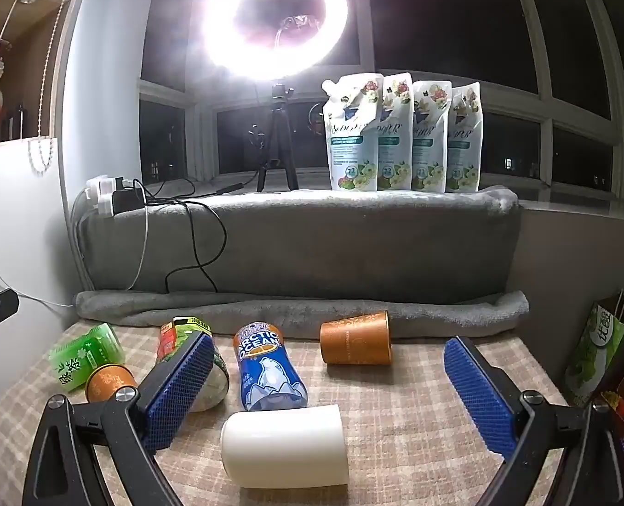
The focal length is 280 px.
1. How far does the camera sit from the point at (277, 50)?
(A) 243 mm
(B) 142 mm
(C) 416 mm
(D) 83 mm
(C) 416 mm
2. What's the camera-distance offset of the point at (130, 187) beyond the point at (189, 450)?
(A) 241 mm
(B) 116 mm
(A) 241 mm
3. the white cup located at (285, 446) further than 100 mm from cam
(A) No
(B) Yes
(B) Yes
4. How distant is the white cup located at (285, 446) from the point at (189, 450)?
(A) 60 mm
(B) 28 mm
(C) 130 mm
(D) 13 mm
(C) 130 mm
